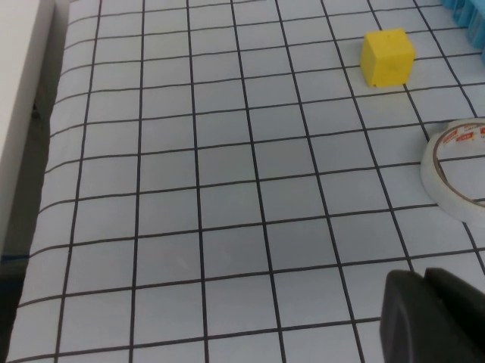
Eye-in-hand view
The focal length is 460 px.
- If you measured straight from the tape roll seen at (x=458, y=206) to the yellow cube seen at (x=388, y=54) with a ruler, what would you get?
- approximately 0.158 m
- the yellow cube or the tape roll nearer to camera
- the tape roll
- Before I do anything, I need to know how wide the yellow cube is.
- approximately 0.053 m
